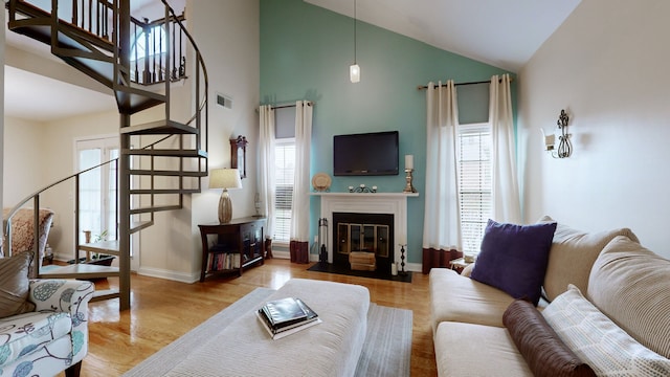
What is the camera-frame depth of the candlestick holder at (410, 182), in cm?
363.1
